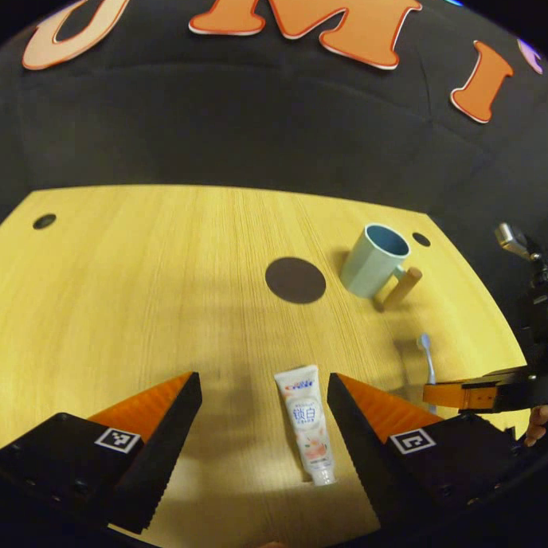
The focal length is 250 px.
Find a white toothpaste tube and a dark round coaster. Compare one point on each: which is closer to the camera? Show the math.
White toothpaste tube: pixel (299, 380), depth ≈ 25.0 cm
Dark round coaster: pixel (295, 280), depth ≈ 36.8 cm
Comparison: 25.0 < 36.8
Closer to the camera: white toothpaste tube
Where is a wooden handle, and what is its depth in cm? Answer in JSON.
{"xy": [412, 275], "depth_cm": 28.9}
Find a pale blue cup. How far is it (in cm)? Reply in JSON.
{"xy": [381, 251], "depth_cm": 30.1}
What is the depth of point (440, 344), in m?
0.314
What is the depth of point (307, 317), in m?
0.324
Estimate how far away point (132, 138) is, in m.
0.403
